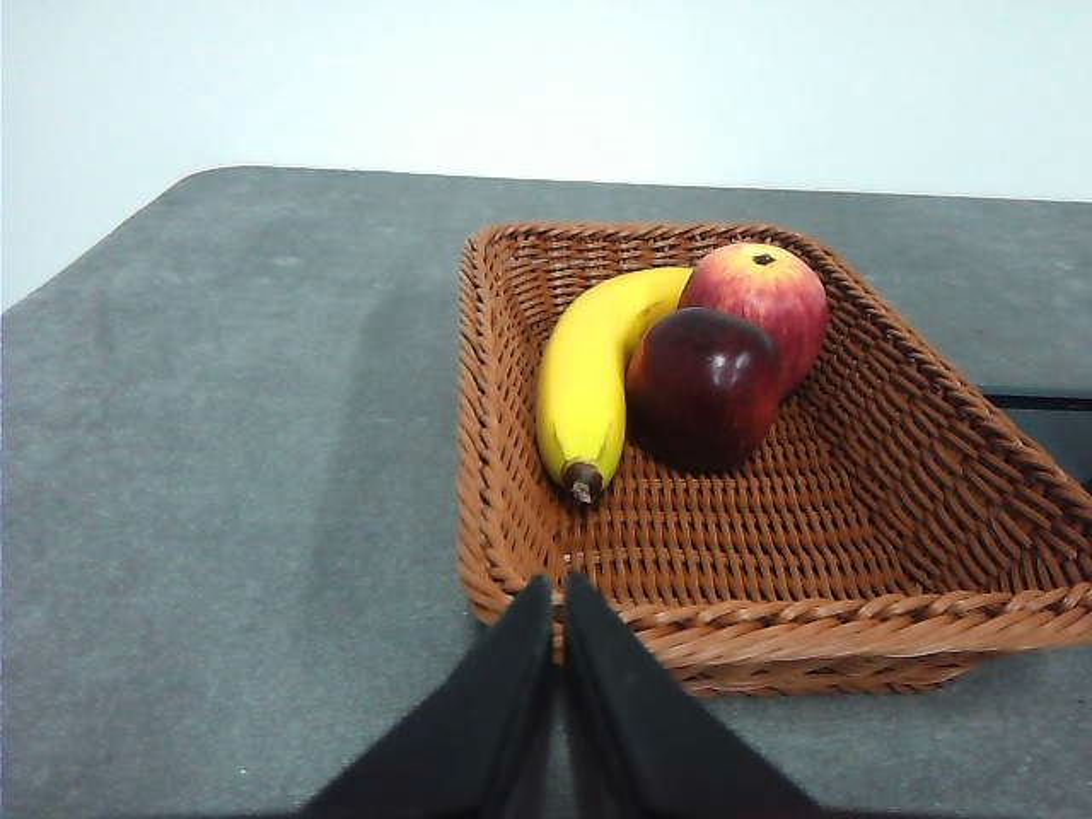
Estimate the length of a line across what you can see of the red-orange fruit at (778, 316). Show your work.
Actual size: about 6.7 cm
Edge pixels: (710, 254), (818, 353)
Apparent size = sqrt((818 - 710)^2 + (353 - 254)^2) = 147 px
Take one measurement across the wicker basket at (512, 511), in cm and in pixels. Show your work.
Actual size: about 19.1 cm
Edge pixels: (459, 458), (1050, 458)
Apparent size = 1050 - 459 = 591 px
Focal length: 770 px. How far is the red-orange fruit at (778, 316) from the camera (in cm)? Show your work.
Depth = focal length * actual size / apparent size = 770 * 6.7 / 147 = 35.1 cm
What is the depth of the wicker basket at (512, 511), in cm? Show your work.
Depth = focal length * actual size / apparent size = 770 * 19.1 / 591 = 24.9 cm
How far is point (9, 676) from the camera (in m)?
0.24
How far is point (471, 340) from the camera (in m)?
0.31
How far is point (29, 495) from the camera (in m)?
0.31
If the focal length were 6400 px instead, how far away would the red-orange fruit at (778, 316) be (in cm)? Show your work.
Depth = focal length * actual size / apparent size = 6400 * 6.7 / 147 = 291.7 cm
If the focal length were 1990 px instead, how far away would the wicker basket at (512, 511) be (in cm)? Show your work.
Depth = focal length * actual size / apparent size = 1990 * 19.1 / 591 = 64.3 cm
